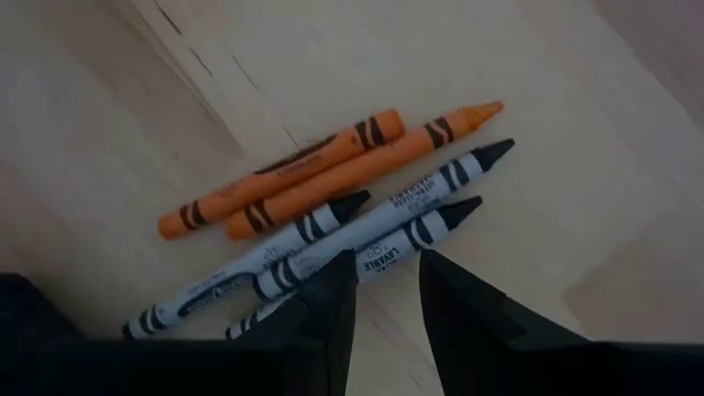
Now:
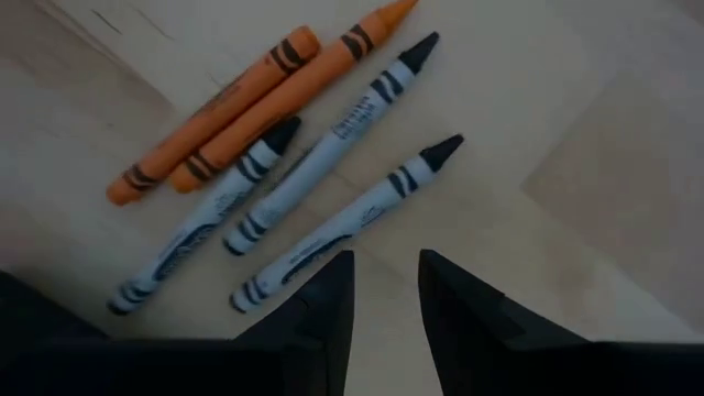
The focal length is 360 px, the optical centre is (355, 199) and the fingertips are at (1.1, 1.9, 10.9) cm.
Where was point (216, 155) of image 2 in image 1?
[278, 211]
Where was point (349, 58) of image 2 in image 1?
[428, 145]
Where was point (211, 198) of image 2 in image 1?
[260, 249]
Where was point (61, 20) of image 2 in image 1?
[157, 49]
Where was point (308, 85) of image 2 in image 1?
[384, 162]
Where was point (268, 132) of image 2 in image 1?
[335, 199]
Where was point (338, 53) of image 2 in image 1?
[419, 139]
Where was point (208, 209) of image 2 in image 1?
[254, 258]
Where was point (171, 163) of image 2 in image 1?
[230, 209]
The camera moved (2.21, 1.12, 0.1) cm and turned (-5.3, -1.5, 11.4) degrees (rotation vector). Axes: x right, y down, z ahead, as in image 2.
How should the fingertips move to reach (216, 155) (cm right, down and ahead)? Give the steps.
Same point in image 1: (278, 211)
Lens distortion: small
Corrected for the turn = (278, 211) rotated by (5.3, 1.5, -11.4) degrees = (288, 192)
Disparity in x = 288 - 216 = 72 px
Pixels from centre = 288 - 355 = -67 px
Depth = (focal length * move right - pixels from centre * move ahead) / disparity = (360 * 2.21 - (-67) * 0.1) / 72 = (795.6 - (-6.7)) / 72 = 802.3 / 72 = 11.1 cm
Right of the camera = (x - centre x) * depth / focal length = (216 - 355) * 11.1 / 360 = -4.3 cm
Down from the camera = (y - centre y) * depth / focal length = (155 - 199) * 11.1 / 360 = -1.4 cm
Offset = (right, down, depth) - fingertips = (-4.3, -1.4, 11.1) - (1.1, 1.9, 10.9) = (-5.4, -3.3, 0.2) cm
Is that point where the fingertips would close? no
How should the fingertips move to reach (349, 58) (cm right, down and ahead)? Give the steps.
Same point in image 1: (428, 145)
Lens distortion: small
Corrected for the turn = (428, 145) rotated by (5.3, 1.5, -11.4) degrees = (424, 95)
Disparity in x = 424 - 349 = 75 px
Pixels from centre = 424 - 355 = 69 px
Depth = (focal length * move right - pixels from centre * move ahead) / disparity = (360 * 2.21 - 69 * 0.1) / 75 = (795.6 - 6.9) / 75 = 788.7 / 75 = 10.5 cm
Right of the camera = (x - centre x) * depth / focal length = (349 - 355) * 10.5 / 360 = -0.2 cm
Down from the camera = (y - centre y) * depth / focal length = (58 - 199) * 10.5 / 360 = -4.1 cm
Offset = (right, down, depth) - fingertips = (-0.2, -4.1, 10.5) - (1.1, 1.9, 10.9) = (-1.3, -6.0, -0.4) cm
Is that point where the fingertips would close? no
